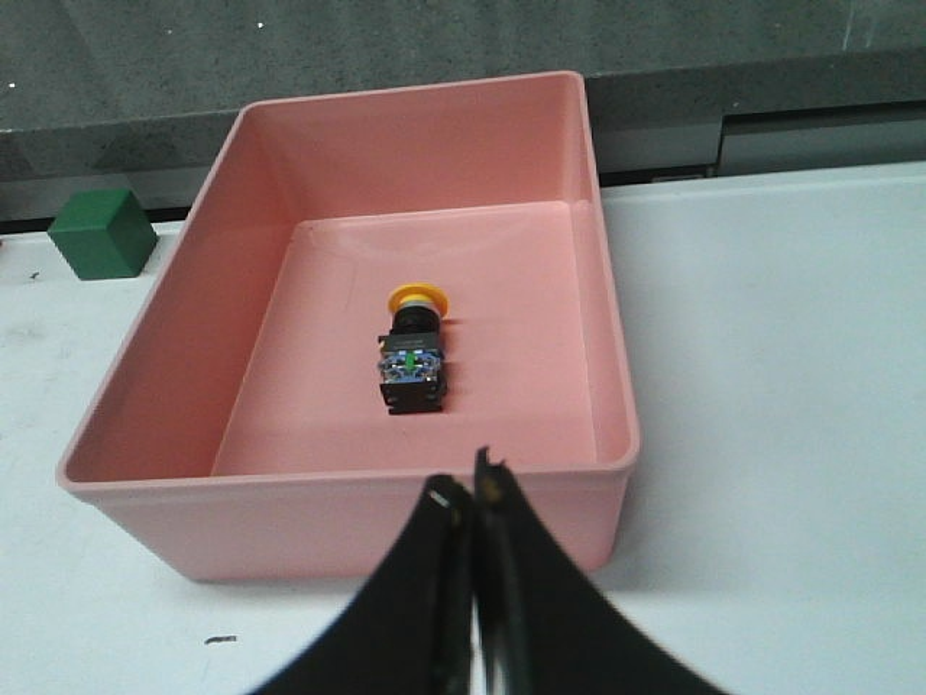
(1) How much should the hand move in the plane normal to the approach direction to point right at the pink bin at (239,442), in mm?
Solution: 135 millimeters left / 139 millimeters down
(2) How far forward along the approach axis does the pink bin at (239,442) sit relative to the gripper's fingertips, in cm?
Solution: 27.4 centimeters
